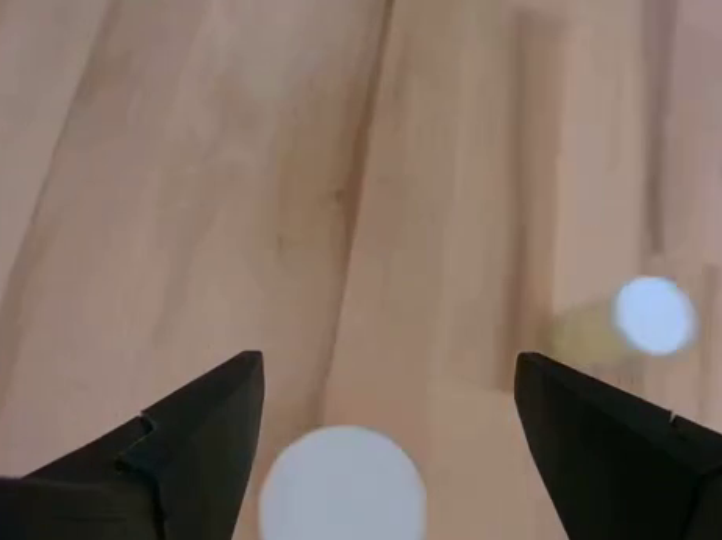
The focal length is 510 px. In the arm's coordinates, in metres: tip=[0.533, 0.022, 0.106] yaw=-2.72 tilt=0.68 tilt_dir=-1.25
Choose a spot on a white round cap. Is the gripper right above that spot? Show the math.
White round cap: at (343, 492)
Going straight down, the gripper lands at: (353, 410)
Offset right in the image ≈ -0.009 m
Offset up in the image ≈ -0.028 m
Image right, in the arm's axes = (cos(yaw), sin(yaw)) = (cos(-2.72), sin(-2.72)) = (-0.912, -0.409)
Image up, in the arm's axes = (-sin(yaw), cos(yaw)) = (0.409, -0.912)
Move = offset right × image right + offset up × image up = -0.009 × (-0.912, -0.409) + (-0.028) × (0.409, -0.912) = (-0.003, 0.029) m
New position = tip + move = (0.533, 0.022) + (-0.003, 0.029) = (0.530, 0.051) m
Length of the move = √((-0.003)² + 0.029²) = 0.029 m
Lined up (within 0.02 m)? 0.029 ≥ 0.02, so no
